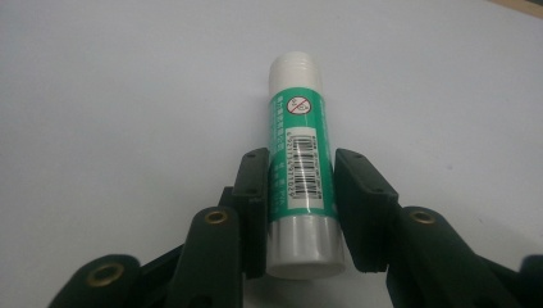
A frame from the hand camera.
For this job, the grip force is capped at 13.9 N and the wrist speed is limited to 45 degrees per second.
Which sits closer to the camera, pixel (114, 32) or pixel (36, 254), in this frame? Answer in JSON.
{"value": "pixel (36, 254)"}
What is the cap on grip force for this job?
13.9 N
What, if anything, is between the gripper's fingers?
A glue stick with a green label is between the fingers.
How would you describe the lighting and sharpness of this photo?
The lighting is rather dim and even, and the picture is slightly soft and grainy.
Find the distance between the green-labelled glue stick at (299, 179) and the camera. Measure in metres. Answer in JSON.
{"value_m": 0.081}
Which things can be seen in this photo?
A green and white glue stick, two black gripper fingers and a pale grey surface are in view.
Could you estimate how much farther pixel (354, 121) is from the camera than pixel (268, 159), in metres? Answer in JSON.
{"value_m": 0.062}
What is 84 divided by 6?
14
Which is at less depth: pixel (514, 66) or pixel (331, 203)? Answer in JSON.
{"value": "pixel (331, 203)"}
